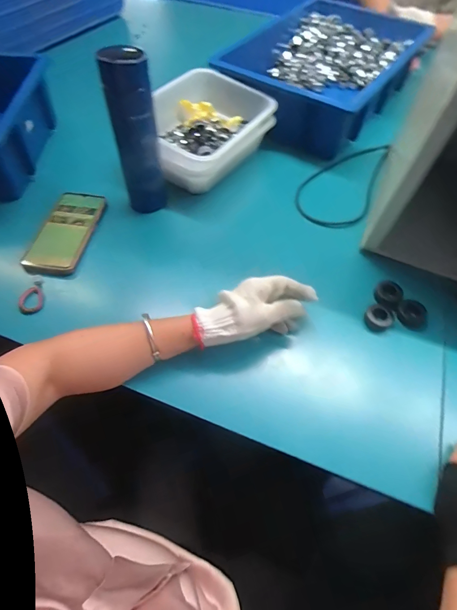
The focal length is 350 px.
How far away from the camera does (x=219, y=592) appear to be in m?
0.44

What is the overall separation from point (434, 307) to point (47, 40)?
131.2 centimetres

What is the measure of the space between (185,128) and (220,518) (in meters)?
0.68

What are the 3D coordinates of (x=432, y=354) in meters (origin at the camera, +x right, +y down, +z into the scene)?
(0.270, 0.065, 0.466)

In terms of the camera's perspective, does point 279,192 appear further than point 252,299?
Yes

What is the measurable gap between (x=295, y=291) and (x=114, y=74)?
14.60 inches

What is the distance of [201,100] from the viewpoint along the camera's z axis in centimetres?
71.4

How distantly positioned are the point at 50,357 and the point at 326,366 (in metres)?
0.35

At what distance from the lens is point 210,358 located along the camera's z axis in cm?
46.3

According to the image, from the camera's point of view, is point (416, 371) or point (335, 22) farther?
point (335, 22)

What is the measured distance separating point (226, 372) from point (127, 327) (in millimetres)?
140

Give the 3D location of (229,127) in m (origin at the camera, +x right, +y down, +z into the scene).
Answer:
(0.002, -0.357, 0.710)

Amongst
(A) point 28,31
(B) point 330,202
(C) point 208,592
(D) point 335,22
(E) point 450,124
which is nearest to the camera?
(E) point 450,124

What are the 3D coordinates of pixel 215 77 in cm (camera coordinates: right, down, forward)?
(-2.5, -44.2, 68.7)

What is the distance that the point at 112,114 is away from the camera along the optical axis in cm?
52.8

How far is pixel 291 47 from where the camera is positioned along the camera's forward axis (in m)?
0.90

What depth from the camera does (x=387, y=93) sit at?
0.84m

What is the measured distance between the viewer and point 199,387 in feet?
1.50

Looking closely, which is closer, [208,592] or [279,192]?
[208,592]

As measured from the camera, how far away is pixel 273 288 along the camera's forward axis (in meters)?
0.44

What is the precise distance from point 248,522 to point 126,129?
2.002 ft

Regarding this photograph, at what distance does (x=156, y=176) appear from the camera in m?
0.60

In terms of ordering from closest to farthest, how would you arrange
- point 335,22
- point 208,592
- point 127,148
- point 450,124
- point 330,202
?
point 450,124, point 208,592, point 127,148, point 330,202, point 335,22
